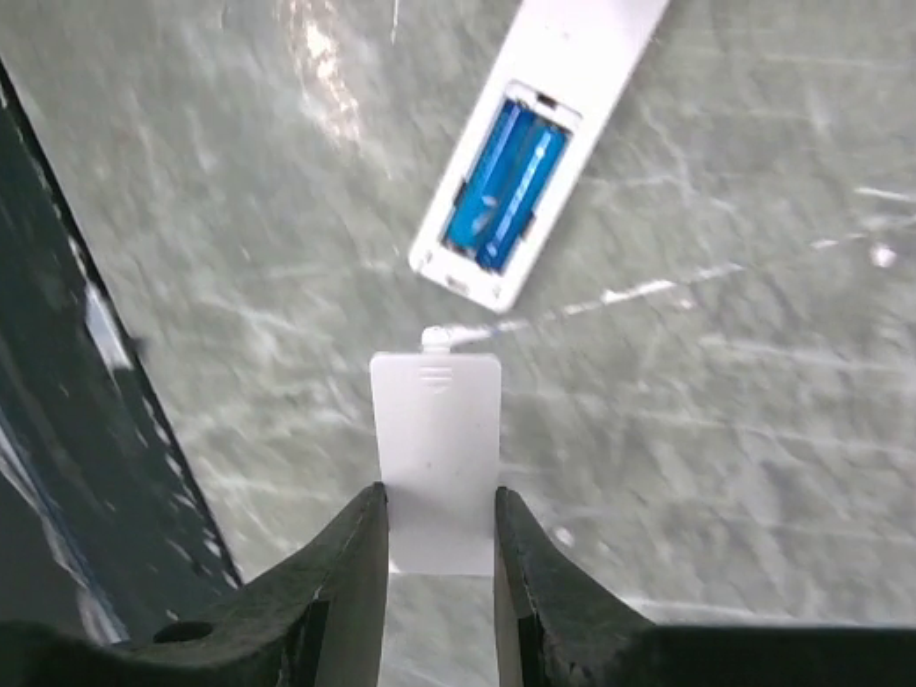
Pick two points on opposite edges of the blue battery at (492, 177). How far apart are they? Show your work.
True size: about 4.3 cm
Opposite edges: (459, 249), (525, 107)
Size in the image = sqrt((525 - 459)^2 + (249 - 107)^2) = 157 px
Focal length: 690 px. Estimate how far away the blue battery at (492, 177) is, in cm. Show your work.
Distance = focal length * true size / size in the image = 690 * 4.3 / 157 = 18.9 cm
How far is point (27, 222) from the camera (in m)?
0.24
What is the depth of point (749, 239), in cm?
21.9
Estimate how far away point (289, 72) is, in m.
0.21
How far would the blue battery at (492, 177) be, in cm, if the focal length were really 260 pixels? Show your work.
Distance = focal length * true size / size in the image = 260 * 4.3 / 157 = 7.1 cm
